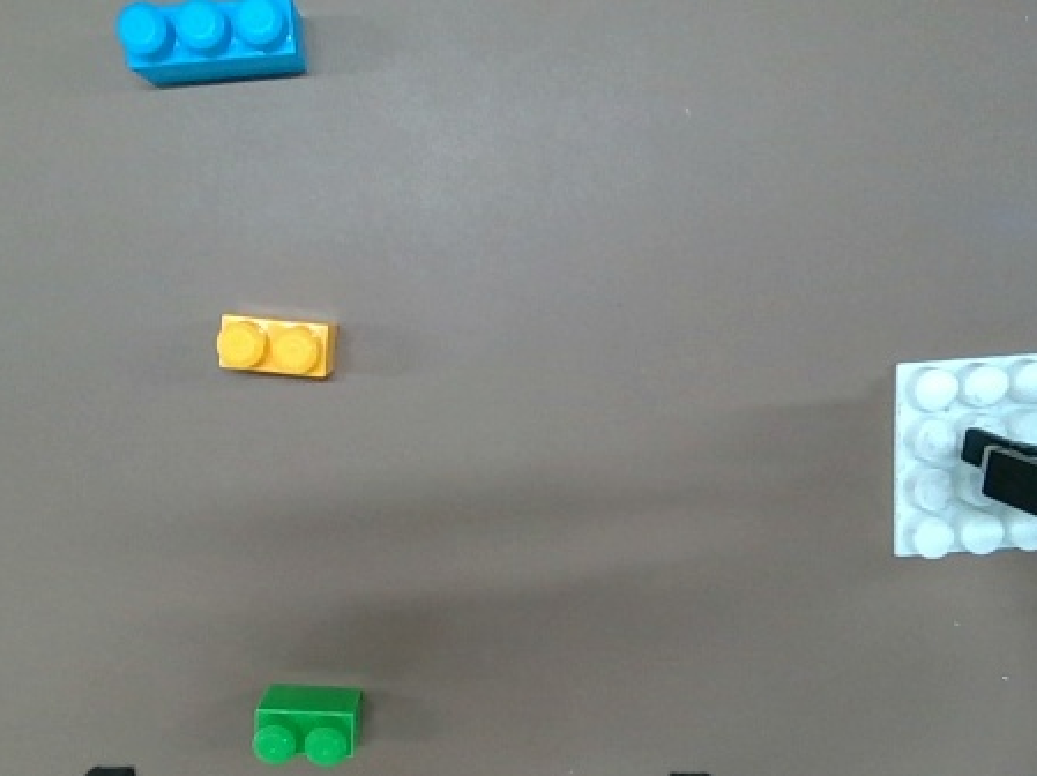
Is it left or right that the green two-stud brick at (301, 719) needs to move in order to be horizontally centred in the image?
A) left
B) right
B
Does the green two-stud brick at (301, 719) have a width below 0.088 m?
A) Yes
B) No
A
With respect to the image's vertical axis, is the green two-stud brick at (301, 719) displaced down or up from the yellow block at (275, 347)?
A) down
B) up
A
